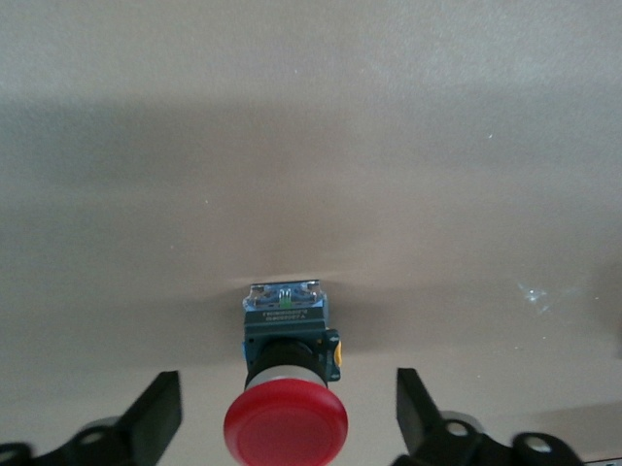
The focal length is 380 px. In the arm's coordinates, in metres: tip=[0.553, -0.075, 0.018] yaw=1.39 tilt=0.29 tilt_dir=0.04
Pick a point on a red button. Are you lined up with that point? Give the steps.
Red button: at (286, 424)
Spot straight below the gripper: (289, 339)
Gap right in the picture ≈ 0.000 m
Gap up in the picture ≈ 0.024 m, after correcting for the viewing angle (in raw pixels, the point is below the landing spot)
Picture right, in the arm's axes = (cos(yaw), sin(yaw)) = (cos(1.39), sin(1.39)) = (0.180, 0.984)
Picture up, in the arm's axes = (-sin(yaw), cos(yaw)) = (-0.984, 0.180)
Move = gap right · picture right + gap up · picture up = 0.000 · (0.180, 0.984) + 0.024 · (-0.984, 0.180) = (-0.024, 0.004) m
New position = tip + move = (0.553, -0.075) + (-0.024, 0.004) = (0.529, -0.071) m
Length of the move = √((-0.024)² + 0.004²) = 0.024 m
Lined up (within 0.02 m)? 0.024 ≥ 0.02, so no
